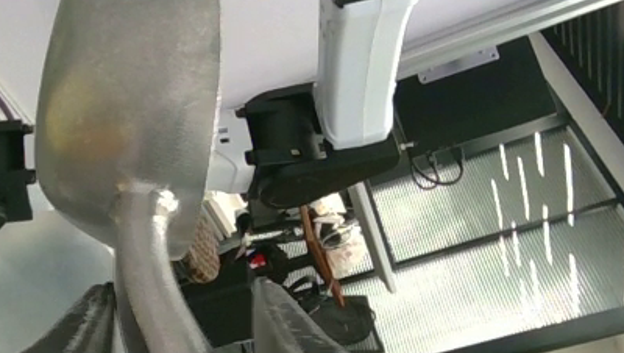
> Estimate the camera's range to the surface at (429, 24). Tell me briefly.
Depth: 0.89 m.
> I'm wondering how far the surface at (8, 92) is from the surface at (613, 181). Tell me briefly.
Around 4.32 m.
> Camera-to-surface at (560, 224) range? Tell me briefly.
The camera is 4.50 m from the surface at (560, 224).
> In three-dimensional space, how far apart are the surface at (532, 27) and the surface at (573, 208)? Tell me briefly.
It comes to 3.89 m.
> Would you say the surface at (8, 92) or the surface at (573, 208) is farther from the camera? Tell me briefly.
The surface at (573, 208) is the more distant one.
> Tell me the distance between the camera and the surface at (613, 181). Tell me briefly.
That's 4.55 m.
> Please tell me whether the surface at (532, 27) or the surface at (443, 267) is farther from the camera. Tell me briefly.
Looks like the surface at (443, 267).
